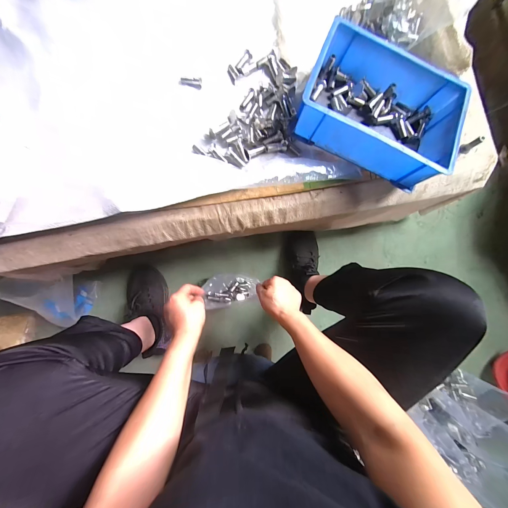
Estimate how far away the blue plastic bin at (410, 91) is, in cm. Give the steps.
Edges: (309, 76), (458, 151)
Actual span ~ 26.4 cm
Apparent span = sqrt((458 - 309)**2 + (151 - 76)**2) = 167 px
Focal length ~ 230 px
Distance from the camera = focal length * actual span / apparent span = 230 * 26.4 / 167 = 36.4 cm
